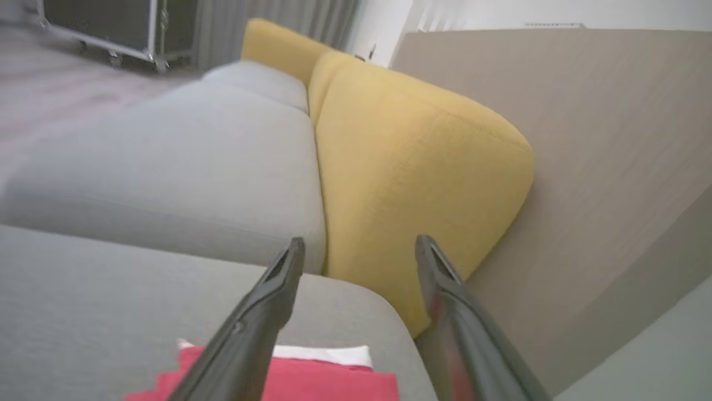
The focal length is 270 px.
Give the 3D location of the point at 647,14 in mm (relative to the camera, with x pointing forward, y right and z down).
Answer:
(620, 724, -516)

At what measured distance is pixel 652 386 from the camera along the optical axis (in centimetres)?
35.0

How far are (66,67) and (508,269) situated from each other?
262.5 cm

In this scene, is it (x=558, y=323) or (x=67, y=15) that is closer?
(x=558, y=323)

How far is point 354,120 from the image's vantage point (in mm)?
726

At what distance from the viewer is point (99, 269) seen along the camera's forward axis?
0.297 metres

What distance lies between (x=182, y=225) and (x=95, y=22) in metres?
2.385

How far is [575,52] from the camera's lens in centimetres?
52.6

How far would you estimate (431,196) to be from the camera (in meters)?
0.469

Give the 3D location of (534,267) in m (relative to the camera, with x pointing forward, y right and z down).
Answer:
(0.517, 0.341, 0.086)

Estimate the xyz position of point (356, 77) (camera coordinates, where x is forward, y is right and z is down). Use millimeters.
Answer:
(936, 2, -497)

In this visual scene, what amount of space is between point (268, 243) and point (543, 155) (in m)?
0.578

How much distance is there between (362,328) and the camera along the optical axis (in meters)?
0.387

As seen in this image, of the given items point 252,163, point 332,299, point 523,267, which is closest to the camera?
point 332,299

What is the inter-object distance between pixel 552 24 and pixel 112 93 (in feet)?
7.269

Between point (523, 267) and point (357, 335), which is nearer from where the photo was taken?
point (357, 335)

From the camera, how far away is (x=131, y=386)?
0.707 feet

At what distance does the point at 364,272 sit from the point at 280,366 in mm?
324

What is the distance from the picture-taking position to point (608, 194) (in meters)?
0.428

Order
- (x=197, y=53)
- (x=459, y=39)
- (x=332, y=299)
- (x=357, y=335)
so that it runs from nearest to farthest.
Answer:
1. (x=357, y=335)
2. (x=332, y=299)
3. (x=459, y=39)
4. (x=197, y=53)

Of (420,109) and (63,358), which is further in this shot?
(420,109)

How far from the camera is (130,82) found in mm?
1797

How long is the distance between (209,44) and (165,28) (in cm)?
95.1
